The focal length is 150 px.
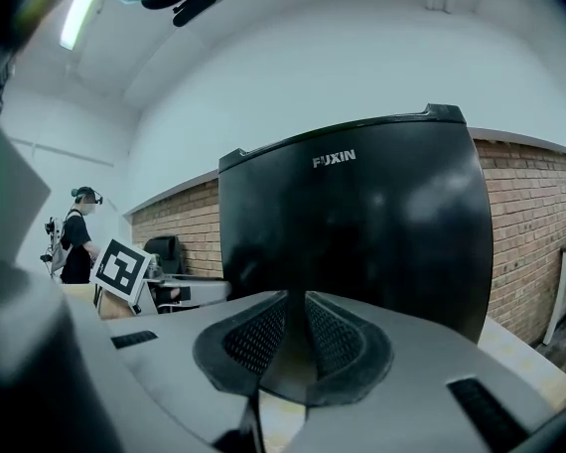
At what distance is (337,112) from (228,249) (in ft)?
2.14

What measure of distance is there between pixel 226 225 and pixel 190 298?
0.12 meters

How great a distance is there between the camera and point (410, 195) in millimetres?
122

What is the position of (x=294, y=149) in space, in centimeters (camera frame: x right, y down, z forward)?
(1.4, -10.5, 18.9)

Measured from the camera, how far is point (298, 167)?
0.583 feet

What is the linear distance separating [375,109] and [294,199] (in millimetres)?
627

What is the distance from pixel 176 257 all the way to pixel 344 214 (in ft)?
3.63

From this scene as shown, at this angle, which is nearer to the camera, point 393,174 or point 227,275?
point 393,174

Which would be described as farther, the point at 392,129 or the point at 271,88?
the point at 271,88

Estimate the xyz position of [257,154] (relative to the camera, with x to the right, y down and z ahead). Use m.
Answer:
(-0.039, -0.105, 0.206)

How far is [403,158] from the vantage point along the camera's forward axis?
0.12 m

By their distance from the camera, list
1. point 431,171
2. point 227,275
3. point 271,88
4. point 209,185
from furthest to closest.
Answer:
1. point 209,185
2. point 271,88
3. point 227,275
4. point 431,171

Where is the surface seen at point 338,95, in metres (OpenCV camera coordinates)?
(0.232, -0.574, 0.497)

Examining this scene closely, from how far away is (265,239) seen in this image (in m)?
0.19

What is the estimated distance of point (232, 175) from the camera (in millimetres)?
224

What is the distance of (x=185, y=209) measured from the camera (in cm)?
105.3

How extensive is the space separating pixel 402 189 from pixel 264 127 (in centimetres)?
70.4

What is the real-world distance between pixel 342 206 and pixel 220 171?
0.21 m

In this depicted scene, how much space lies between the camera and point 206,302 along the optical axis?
0.20m

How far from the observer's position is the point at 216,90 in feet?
2.64

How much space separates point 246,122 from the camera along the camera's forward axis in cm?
68.0

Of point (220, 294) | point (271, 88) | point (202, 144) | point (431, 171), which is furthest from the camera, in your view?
point (202, 144)

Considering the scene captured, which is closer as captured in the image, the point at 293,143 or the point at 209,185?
the point at 293,143
